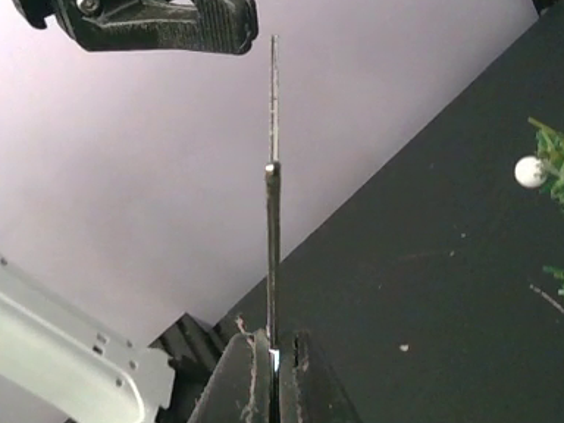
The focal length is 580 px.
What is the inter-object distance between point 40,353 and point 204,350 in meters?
0.344

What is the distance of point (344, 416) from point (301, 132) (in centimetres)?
74.1

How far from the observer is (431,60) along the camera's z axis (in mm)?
853

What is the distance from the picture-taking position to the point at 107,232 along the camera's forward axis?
0.722 m

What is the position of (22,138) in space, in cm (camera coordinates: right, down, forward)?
(-30.1, -8.4, 64.8)

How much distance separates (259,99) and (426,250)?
0.295m

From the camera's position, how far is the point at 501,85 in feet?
2.518

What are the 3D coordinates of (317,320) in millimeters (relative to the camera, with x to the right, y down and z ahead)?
(39, 118, 641)

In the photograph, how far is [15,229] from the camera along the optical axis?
0.674 m

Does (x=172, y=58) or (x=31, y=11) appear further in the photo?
(x=172, y=58)

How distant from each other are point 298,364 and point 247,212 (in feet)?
2.348

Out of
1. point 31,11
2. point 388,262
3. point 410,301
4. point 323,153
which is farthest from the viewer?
point 323,153

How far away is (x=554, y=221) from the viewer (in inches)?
21.78

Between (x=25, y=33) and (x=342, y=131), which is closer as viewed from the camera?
(x=25, y=33)

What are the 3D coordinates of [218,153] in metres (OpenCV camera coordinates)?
(-0.084, -0.077, 0.753)

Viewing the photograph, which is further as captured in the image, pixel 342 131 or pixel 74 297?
pixel 342 131

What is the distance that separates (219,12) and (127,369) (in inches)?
13.10

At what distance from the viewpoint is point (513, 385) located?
1.514 ft

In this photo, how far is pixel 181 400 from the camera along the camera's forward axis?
44.2cm

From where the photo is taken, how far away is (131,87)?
2.237 feet

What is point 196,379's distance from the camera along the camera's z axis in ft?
1.533

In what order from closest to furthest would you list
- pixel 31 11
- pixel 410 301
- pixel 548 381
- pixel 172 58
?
pixel 31 11, pixel 548 381, pixel 410 301, pixel 172 58

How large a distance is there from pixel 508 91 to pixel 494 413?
0.444 metres
